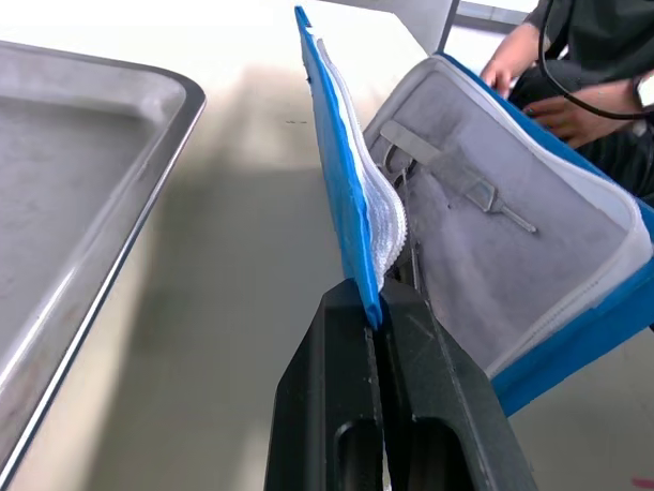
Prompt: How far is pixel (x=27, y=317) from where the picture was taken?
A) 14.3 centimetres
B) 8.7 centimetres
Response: A)

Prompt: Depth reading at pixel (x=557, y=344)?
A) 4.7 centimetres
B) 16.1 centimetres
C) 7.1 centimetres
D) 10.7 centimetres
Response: D)

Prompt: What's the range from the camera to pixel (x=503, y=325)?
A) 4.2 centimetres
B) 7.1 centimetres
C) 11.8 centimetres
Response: C)

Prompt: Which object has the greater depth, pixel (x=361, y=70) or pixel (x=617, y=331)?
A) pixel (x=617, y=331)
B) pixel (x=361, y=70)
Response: B)

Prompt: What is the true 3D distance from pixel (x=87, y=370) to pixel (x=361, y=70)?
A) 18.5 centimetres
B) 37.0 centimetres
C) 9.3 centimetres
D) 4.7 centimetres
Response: B)

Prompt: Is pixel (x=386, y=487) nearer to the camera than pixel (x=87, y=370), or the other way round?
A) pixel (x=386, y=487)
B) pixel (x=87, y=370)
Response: A)

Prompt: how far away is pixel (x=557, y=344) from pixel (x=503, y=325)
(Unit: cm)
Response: 1.5 centimetres

